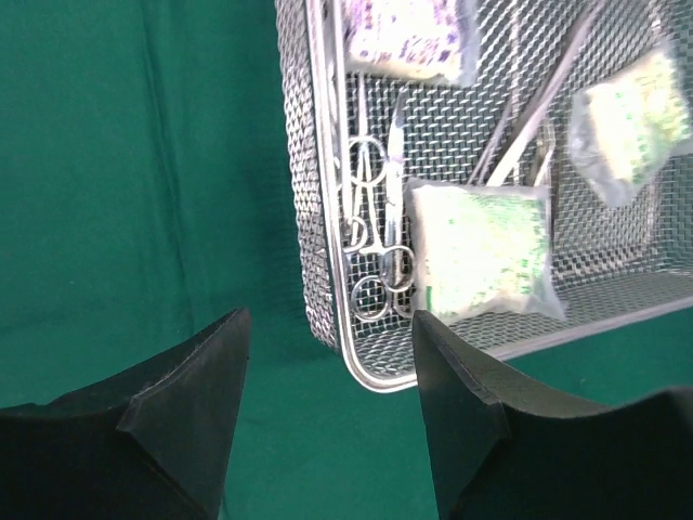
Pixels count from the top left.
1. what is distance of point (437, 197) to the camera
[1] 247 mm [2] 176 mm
[1] 247 mm
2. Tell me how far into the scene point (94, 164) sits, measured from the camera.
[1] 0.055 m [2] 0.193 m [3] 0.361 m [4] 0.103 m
[2] 0.193 m
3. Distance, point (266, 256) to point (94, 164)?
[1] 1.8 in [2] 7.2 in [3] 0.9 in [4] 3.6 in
[4] 3.6 in
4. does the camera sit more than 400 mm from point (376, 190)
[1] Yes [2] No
[2] No
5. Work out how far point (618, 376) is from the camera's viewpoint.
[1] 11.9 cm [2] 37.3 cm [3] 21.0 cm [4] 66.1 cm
[2] 37.3 cm
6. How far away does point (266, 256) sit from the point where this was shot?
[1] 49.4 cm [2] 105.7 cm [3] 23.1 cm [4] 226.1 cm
[3] 23.1 cm
